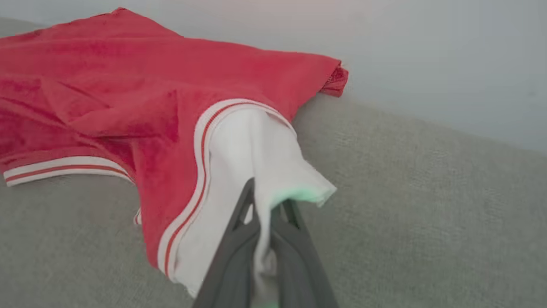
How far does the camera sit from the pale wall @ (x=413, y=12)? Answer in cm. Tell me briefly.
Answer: Roughly 34.9 cm from the viewpoint.
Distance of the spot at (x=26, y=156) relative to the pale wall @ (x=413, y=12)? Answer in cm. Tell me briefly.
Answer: Estimated: 43.6 cm.
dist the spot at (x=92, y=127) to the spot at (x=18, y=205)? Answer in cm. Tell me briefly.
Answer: Somewhere around 10.1 cm.
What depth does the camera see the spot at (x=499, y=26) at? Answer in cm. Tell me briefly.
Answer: Around 34.2 cm.
